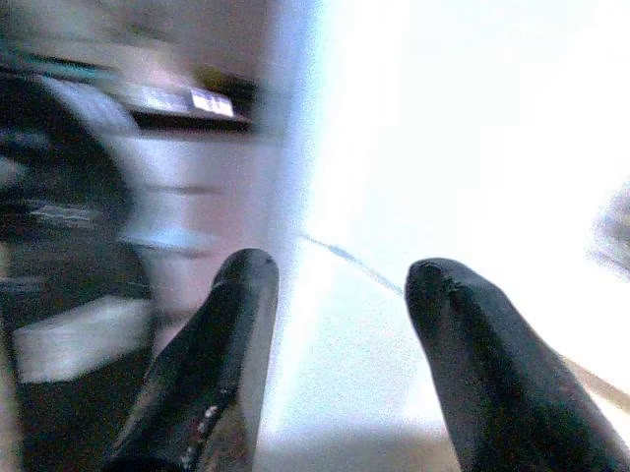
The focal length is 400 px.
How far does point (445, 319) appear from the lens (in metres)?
0.075

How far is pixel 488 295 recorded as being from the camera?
2.91 inches

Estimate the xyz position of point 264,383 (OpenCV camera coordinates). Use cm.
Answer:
(-0.9, 2.8, 7.2)

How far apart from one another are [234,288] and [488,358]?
0.149 ft

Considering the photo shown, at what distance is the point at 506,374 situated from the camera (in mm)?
62

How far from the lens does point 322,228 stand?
0.241 metres

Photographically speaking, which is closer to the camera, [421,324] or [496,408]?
[496,408]

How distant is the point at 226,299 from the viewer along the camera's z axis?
0.071m

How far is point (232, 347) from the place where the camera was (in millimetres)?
63

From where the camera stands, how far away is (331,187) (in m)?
0.235

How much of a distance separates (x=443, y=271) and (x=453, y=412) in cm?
2.8

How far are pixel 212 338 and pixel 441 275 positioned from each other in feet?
0.159

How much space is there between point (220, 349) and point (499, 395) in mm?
44

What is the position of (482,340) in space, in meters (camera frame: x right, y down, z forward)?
(0.028, 0.018, 0.066)

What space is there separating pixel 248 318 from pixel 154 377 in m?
0.017

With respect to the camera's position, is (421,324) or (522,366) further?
(421,324)

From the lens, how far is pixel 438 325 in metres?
0.079

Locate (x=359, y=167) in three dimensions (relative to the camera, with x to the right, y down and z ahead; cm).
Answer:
(2.5, -3.7, 22.6)

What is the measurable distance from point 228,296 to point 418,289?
1.66 inches

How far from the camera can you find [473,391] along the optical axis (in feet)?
0.223
